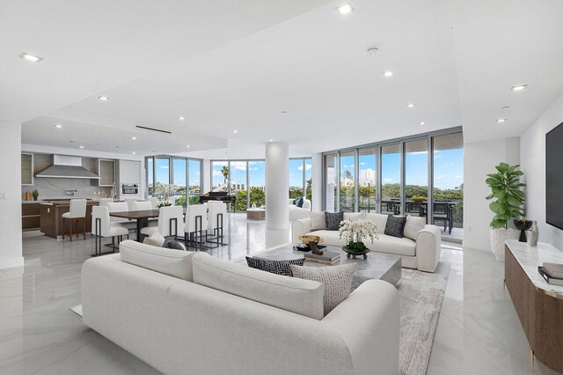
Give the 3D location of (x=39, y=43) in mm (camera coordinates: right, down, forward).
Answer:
(-1786, -1060, 2166)

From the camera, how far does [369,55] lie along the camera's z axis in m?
3.02

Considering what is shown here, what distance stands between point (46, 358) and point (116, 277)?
808 mm

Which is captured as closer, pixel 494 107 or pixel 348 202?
pixel 494 107

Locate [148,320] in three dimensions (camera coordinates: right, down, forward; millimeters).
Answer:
(-919, 919, 2025)

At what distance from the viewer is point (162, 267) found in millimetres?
2213

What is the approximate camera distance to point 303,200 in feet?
37.9

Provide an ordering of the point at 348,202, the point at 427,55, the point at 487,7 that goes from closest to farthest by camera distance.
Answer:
the point at 487,7 → the point at 427,55 → the point at 348,202

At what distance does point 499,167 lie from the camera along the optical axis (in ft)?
16.8

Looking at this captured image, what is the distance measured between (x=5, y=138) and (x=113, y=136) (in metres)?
2.16

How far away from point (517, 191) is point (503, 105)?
2.17 m

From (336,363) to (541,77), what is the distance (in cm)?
315

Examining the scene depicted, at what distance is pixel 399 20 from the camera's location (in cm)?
241

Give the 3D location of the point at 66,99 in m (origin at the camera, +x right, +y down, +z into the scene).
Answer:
(-2.58, -1.05, 3.52)

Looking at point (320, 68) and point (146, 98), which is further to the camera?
point (146, 98)

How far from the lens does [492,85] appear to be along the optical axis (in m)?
2.93

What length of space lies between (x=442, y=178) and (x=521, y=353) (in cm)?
542

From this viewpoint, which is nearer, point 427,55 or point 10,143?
point 427,55

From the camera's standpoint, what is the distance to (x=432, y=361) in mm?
2244

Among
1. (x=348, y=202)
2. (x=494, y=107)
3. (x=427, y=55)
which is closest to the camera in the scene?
(x=427, y=55)

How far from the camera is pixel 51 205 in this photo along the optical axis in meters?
7.25

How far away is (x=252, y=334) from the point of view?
1.48m

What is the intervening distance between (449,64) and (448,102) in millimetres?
1664
